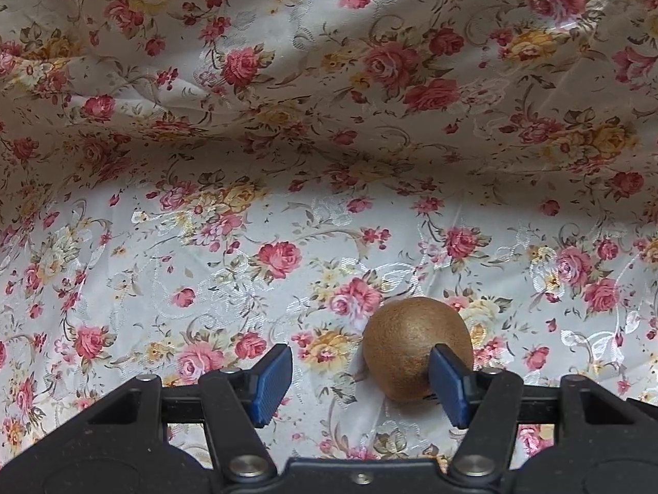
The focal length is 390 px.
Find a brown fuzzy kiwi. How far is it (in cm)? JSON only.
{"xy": [404, 330], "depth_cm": 17.4}
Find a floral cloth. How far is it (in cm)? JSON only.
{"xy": [218, 144], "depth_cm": 25.9}
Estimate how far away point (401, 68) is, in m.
0.18
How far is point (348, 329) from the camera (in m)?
0.21
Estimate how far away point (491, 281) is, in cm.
22.6
